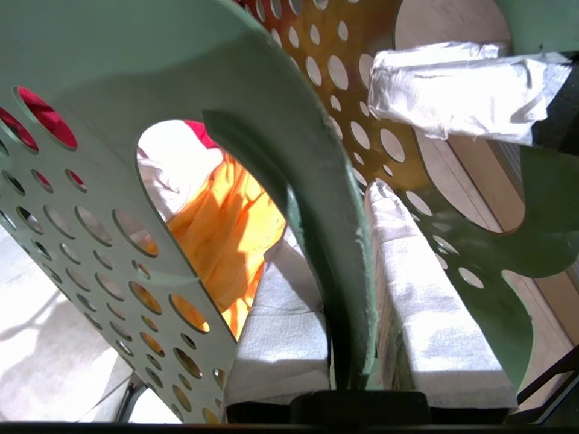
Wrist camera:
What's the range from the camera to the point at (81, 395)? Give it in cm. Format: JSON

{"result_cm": 66.4}

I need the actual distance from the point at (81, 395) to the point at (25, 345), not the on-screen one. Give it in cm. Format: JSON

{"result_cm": 12.1}

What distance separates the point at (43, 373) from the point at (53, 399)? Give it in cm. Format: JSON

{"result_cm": 4.5}

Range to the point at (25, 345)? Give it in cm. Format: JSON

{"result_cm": 64.9}

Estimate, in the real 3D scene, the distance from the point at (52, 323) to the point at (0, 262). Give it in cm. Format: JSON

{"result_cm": 12.8}

